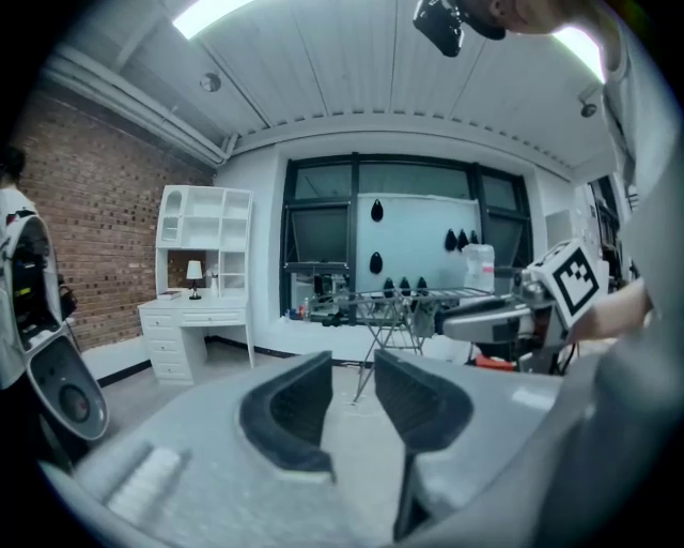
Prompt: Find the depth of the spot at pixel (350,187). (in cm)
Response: Looks like 200.3cm.

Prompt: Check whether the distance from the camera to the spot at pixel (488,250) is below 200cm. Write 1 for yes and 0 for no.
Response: 1

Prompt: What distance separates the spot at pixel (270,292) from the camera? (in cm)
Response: It's about 174.6cm away.

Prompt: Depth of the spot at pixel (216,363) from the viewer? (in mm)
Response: It's roughly 1316mm from the lens.

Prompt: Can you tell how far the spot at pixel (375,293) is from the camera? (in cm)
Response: Maybe 190.1cm.

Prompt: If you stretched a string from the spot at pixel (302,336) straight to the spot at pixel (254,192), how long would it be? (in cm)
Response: Roughly 181.1cm in a straight line.

